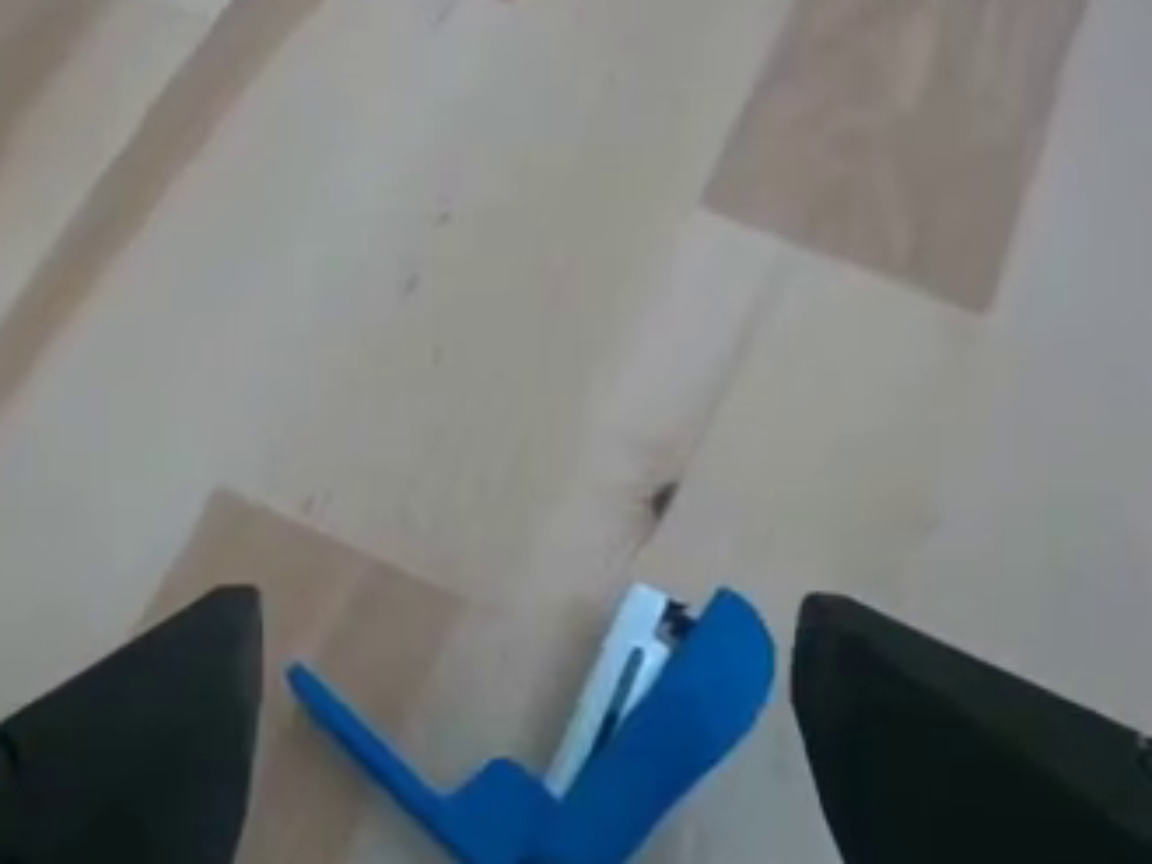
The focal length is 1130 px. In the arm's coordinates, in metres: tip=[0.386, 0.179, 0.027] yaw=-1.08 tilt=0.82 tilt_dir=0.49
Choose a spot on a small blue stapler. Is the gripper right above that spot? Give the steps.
Small blue stapler: at (568, 760)
Where the gripper would land: (508, 717)
Offset right in the image ≈ 0.007 m
Offset up in the image ≈ -0.006 m
Image right, in the arm's axes = (cos(yaw), sin(yaw)) = (cos(-1.08), sin(-1.08)) = (0.471, -0.882)
Image up, in the arm's axes = (-sin(yaw), cos(yaw)) = (0.882, 0.471)
Move = offset right × image right + offset up × image up = 0.007 × (0.471, -0.882) + (-0.006) × (0.882, 0.471) = (-0.002, -0.009) m
Goal = tip + move = (0.386, 0.179) + (-0.002, -0.009) = (0.384, 0.170) m
Length of the move = √((-0.002)² + (-0.009)²) = 0.009 m
Lined up (within 0.02 m)? 0.009 < 0.02, so yes
